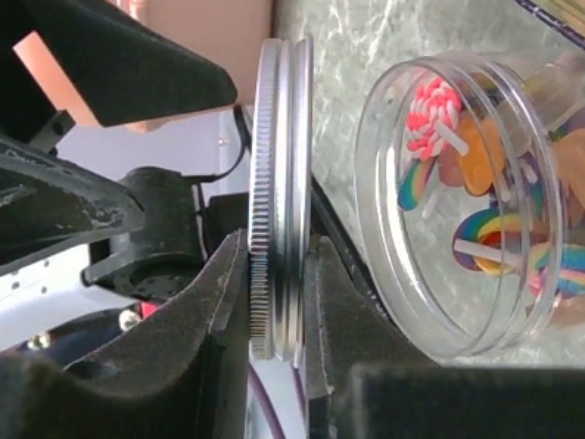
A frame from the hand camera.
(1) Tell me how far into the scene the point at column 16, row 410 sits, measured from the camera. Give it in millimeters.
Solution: I'd estimate 36 mm.
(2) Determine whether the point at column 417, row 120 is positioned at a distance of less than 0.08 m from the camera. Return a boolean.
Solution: false
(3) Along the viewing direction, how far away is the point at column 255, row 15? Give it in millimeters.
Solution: I'd say 493 mm.
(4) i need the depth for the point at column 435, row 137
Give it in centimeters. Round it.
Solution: Maybe 18 cm.
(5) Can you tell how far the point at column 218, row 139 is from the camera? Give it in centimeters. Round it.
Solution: About 79 cm.
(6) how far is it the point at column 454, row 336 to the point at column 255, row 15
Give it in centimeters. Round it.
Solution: Roughly 37 cm in a straight line.
